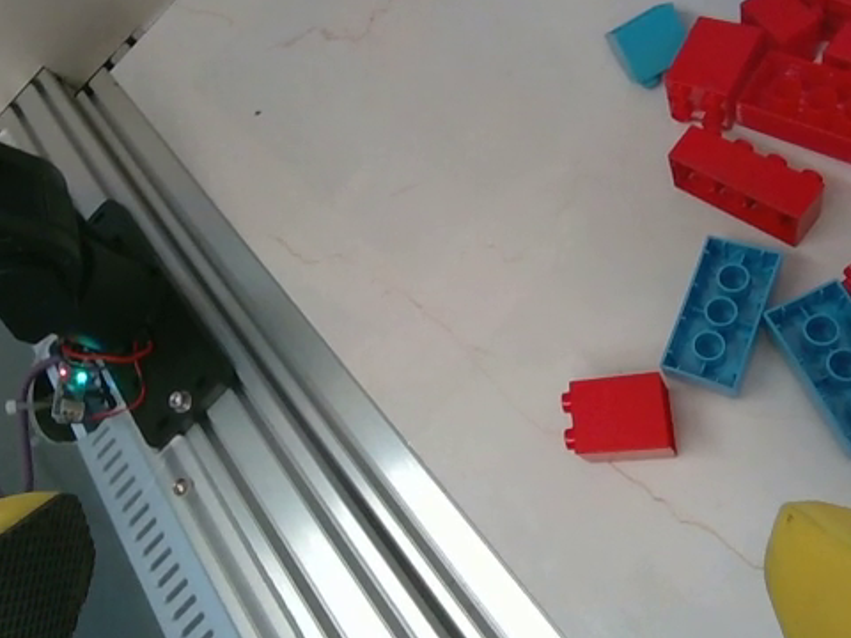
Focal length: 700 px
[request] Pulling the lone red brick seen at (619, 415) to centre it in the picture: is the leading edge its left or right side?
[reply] Left
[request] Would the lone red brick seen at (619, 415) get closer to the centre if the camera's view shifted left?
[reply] No
